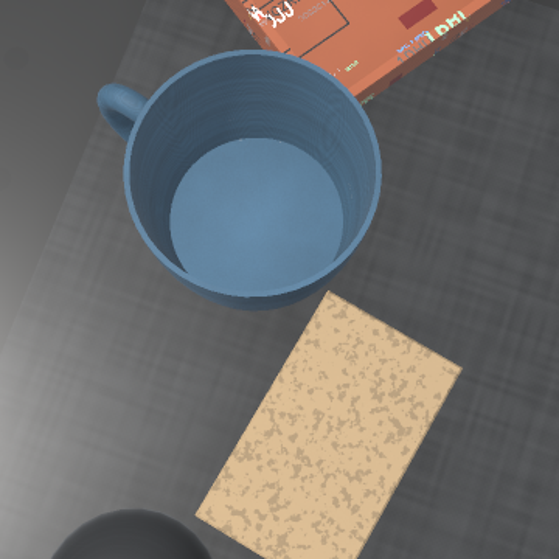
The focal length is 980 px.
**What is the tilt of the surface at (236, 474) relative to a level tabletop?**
0°

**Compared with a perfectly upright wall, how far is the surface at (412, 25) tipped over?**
90°

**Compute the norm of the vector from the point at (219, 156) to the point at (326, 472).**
0.15 m

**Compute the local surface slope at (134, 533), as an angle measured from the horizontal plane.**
51°

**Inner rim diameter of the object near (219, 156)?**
0.09 m

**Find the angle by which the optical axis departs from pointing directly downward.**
11°

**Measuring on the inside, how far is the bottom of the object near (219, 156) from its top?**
0.07 m

